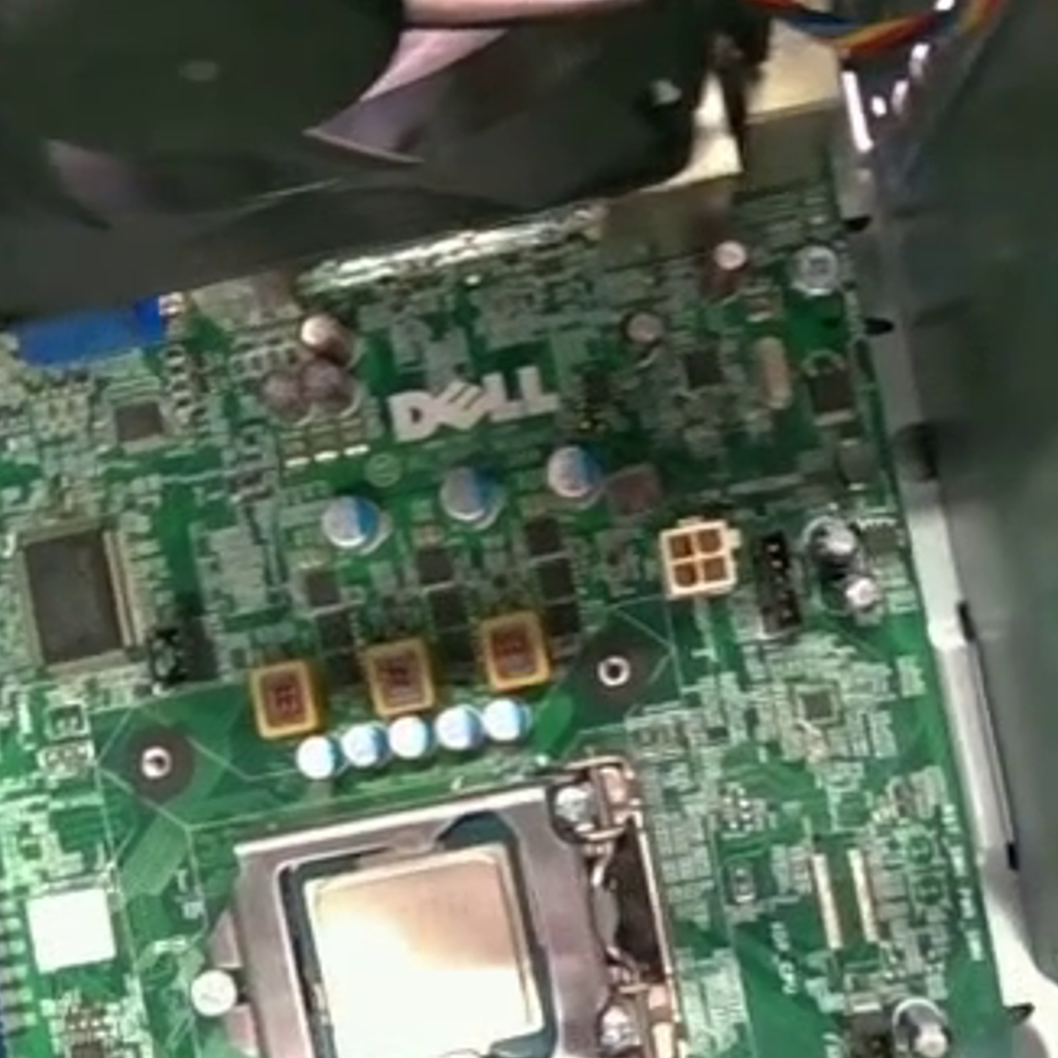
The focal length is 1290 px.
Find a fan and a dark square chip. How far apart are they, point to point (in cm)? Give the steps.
Fan: at (1, 98), depth ≈ 10.8 cm
Dark square chip: at (73, 563), depth ≈ 20.7 cm
Difference in the image plane ≈ 4.1 cm
Depth difference = 20.7 - 10.8 = 9.9 cm
Distance = √(difference in the image plane² + depth difference²) = √(4.1² + 9.9²) = 10.7 cm
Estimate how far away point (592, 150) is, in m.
0.144
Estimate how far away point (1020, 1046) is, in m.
0.209
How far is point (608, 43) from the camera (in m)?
0.131
